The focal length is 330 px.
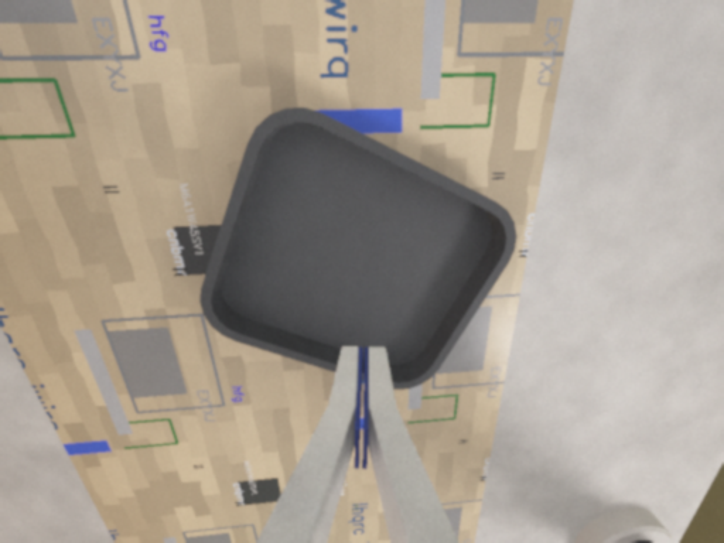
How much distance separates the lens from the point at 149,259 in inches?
7.47

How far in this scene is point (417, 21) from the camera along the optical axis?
157 mm

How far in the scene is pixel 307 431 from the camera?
0.25m

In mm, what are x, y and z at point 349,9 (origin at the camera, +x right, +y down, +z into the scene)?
(-6, -123, 153)

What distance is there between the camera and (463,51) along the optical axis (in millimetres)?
163

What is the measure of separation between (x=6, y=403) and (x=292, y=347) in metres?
0.20

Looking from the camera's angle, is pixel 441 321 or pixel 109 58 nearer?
pixel 109 58

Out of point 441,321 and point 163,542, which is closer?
point 441,321

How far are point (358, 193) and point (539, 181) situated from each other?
4.24 inches

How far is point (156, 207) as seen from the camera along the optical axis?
0.18 m

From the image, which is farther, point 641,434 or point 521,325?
point 641,434

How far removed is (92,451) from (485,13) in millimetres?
376

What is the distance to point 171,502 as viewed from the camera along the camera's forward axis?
269 mm

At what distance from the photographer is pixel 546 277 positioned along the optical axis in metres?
0.22

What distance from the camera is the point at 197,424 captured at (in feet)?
0.79

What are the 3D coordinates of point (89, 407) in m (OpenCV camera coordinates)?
(-0.189, 0.095, 0.226)

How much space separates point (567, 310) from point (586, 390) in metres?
0.08
